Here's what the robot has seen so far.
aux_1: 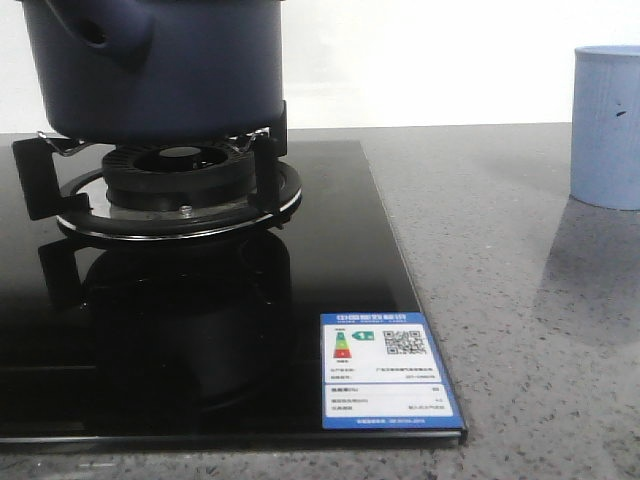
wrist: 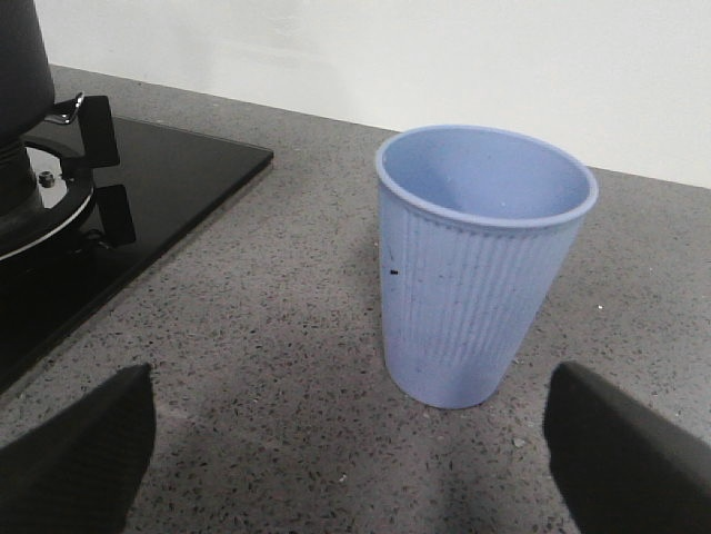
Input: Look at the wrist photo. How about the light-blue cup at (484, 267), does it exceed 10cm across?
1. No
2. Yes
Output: 1
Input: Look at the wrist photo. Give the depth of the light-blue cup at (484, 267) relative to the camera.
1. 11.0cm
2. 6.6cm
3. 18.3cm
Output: 3
